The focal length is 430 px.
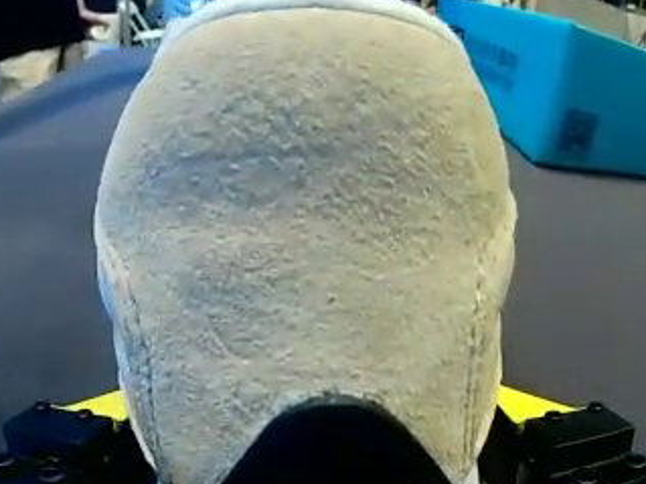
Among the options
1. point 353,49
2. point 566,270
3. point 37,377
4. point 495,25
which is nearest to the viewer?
point 353,49

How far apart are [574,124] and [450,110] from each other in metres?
0.369

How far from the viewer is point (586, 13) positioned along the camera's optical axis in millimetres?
4892

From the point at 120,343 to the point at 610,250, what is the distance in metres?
0.307

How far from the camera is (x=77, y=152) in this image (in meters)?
0.325

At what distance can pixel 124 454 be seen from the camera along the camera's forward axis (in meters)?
0.075

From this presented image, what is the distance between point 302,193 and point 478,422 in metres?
0.048

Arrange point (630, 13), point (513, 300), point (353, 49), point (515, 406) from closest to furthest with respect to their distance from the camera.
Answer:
point (353, 49)
point (515, 406)
point (513, 300)
point (630, 13)

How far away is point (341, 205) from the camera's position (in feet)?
0.190

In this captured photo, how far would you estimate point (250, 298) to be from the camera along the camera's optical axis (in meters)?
0.057

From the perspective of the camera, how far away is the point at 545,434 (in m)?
0.068

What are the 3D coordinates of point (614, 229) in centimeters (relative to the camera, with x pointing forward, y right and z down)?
(28.0, 23.0, -0.8)

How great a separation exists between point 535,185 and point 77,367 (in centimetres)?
35.1

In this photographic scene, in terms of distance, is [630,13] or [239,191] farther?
[630,13]

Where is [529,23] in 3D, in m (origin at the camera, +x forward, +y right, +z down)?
(0.351, 0.208, -0.218)

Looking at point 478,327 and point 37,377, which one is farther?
point 37,377

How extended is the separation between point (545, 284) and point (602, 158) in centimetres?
24.2

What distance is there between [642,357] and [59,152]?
0.453m

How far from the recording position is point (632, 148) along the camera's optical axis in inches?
14.17

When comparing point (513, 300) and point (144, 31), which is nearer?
point (513, 300)

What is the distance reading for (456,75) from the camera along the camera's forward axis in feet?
0.198

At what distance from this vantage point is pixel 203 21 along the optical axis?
0.194 feet

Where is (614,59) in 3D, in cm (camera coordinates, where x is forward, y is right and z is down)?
(30.3, 27.3, -16.8)
